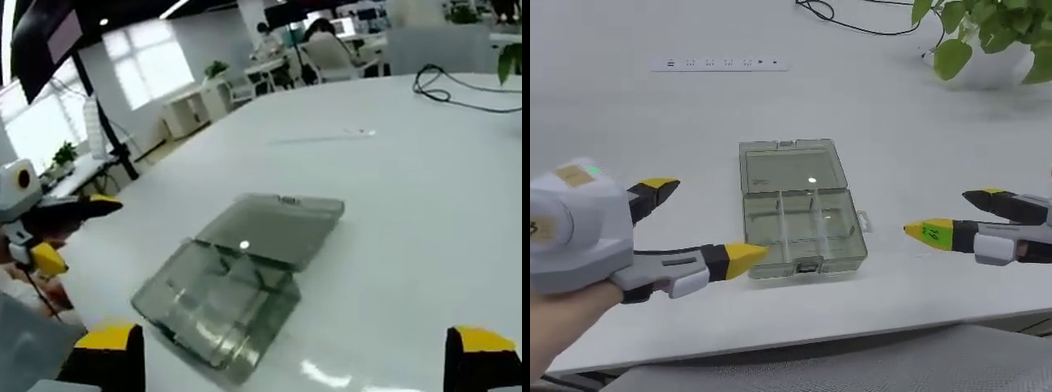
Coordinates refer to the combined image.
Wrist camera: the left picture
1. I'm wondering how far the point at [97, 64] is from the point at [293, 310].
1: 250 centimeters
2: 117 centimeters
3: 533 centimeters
3: 533 centimeters
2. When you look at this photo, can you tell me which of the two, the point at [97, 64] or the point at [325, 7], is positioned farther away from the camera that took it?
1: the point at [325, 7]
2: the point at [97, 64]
2: the point at [97, 64]
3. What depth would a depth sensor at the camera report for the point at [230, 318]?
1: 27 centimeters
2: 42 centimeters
1: 27 centimeters
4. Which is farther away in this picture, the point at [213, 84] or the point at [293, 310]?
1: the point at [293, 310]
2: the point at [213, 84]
2: the point at [213, 84]
